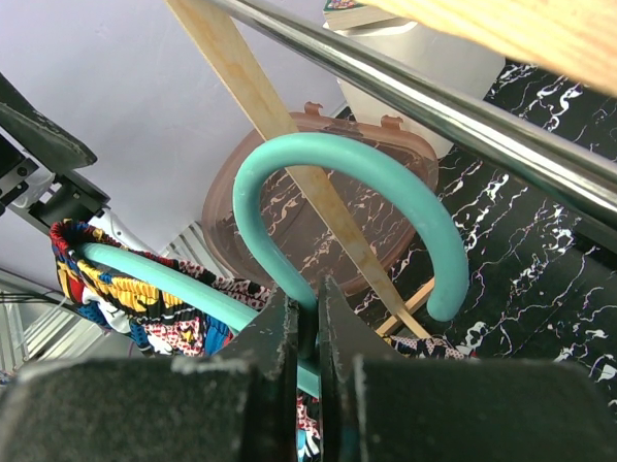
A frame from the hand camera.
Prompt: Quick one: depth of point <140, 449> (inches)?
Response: 1.2 in

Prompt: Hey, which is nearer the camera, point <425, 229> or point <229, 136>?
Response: point <425, 229>

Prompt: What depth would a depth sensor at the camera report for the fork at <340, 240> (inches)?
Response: no fork in this image

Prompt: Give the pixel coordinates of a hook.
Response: <352, 159>

